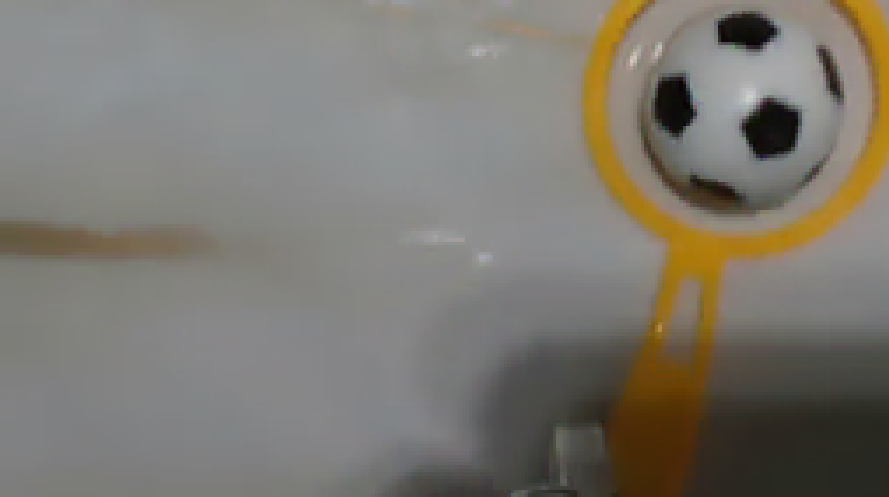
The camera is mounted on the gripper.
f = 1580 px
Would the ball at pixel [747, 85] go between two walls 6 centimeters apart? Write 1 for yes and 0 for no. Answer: 1
